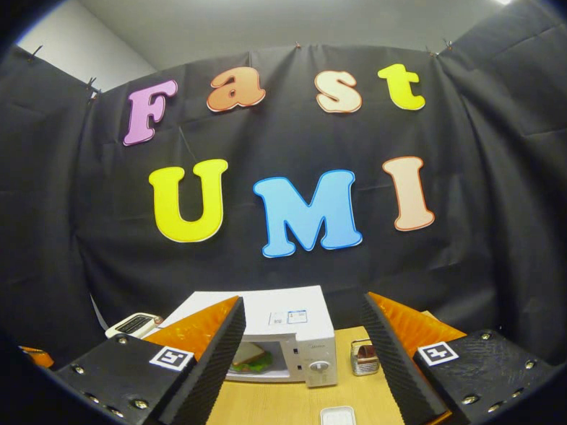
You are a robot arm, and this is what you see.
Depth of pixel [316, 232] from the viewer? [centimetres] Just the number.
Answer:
75.5
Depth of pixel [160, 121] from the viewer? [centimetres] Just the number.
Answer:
74.4
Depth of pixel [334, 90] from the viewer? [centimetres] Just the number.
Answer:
75.7
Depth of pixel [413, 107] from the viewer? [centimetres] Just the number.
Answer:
74.6
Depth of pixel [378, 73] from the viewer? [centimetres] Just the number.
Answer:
75.3
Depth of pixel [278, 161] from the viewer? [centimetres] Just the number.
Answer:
75.7
